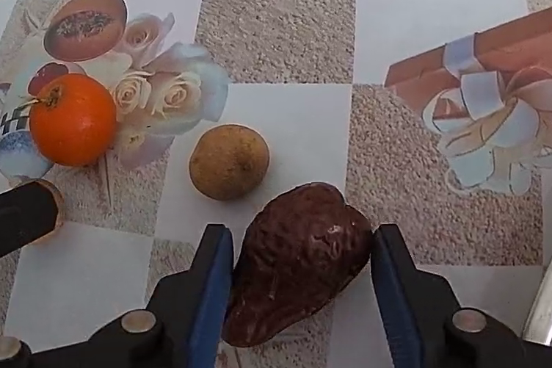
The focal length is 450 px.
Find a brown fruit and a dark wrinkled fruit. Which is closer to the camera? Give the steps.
Brown fruit: pixel (232, 155), depth ≈ 13.8 cm
Dark wrinkled fruit: pixel (305, 244), depth ≈ 11.0 cm
Depths: 11.0 < 13.8
Answer: dark wrinkled fruit
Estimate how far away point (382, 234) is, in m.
0.112
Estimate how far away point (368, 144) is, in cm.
14.9
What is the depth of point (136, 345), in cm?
6.9
